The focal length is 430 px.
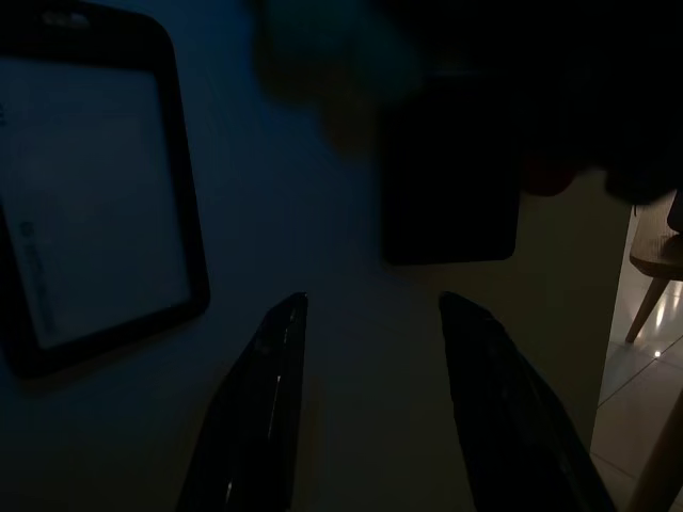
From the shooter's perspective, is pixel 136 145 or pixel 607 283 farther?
pixel 607 283

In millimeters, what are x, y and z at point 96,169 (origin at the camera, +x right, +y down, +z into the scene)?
(-75, -27, 129)

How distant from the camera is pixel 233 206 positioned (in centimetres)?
16.7

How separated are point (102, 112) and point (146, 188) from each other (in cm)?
2.5

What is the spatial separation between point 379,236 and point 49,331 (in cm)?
14.5

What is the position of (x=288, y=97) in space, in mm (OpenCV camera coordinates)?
(-23, -62, 167)

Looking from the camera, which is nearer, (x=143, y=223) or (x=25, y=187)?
(x=25, y=187)

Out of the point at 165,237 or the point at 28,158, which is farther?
the point at 165,237

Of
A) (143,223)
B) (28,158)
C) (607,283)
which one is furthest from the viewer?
(607,283)

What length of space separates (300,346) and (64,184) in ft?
0.278

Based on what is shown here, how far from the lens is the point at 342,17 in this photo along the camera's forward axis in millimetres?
142

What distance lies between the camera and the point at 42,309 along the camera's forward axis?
0.124 metres

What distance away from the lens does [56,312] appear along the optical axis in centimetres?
12.7

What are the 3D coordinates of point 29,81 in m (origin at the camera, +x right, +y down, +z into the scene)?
(-0.083, -0.047, 0.113)

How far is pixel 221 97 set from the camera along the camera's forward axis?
15.3 cm

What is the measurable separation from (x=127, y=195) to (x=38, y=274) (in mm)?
33

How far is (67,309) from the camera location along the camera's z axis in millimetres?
130

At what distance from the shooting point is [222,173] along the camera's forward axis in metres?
0.161

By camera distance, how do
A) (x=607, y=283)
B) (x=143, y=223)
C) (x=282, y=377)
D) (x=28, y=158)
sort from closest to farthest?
(x=282, y=377), (x=28, y=158), (x=143, y=223), (x=607, y=283)

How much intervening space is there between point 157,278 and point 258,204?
1.88 inches

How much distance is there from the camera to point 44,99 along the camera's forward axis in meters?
0.116

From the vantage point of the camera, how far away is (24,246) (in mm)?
119
